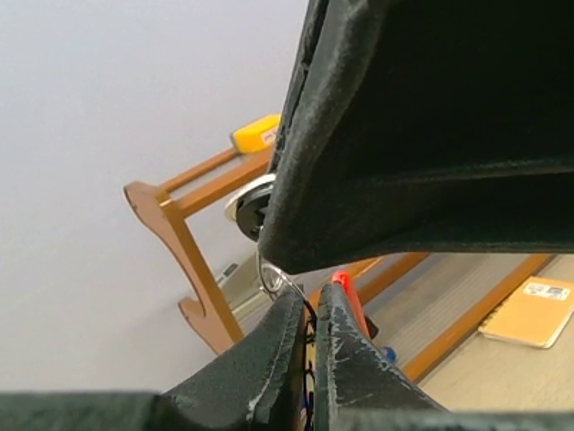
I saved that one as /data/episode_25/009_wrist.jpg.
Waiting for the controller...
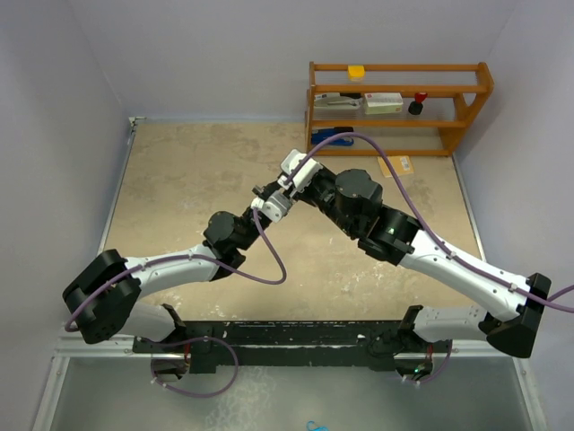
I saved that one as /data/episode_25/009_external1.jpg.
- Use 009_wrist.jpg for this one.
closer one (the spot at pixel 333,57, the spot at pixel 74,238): the spot at pixel 333,57
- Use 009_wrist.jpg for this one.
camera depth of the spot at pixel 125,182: 0.609 m
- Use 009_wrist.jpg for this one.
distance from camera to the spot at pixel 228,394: 0.081 m
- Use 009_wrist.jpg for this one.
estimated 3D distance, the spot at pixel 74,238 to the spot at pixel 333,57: 0.573 m
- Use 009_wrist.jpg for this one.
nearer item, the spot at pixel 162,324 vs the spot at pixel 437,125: the spot at pixel 437,125
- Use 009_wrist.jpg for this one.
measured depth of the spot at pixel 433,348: 0.590 m
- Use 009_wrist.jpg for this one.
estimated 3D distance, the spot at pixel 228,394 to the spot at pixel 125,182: 0.556 m
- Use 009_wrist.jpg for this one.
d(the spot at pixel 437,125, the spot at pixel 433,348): 0.549 m
